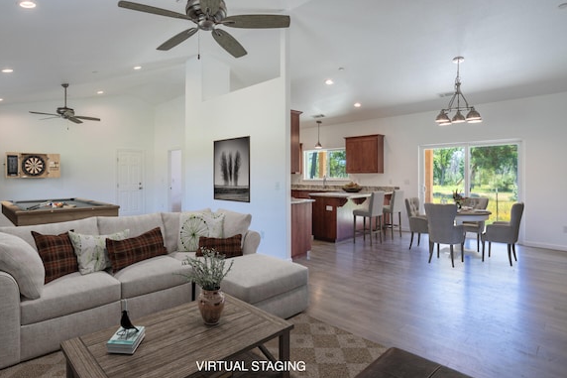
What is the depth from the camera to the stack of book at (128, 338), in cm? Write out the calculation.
Opposite edges: (108, 340), (142, 340)
Physical span parallel to the image plane ~ 18.5 cm
Apparent span = 142 - 108 = 34 px
Focal length ~ 320 px
Depth = focal length * physical span / apparent span = 320 * 18.5 / 34 = 174.1 cm
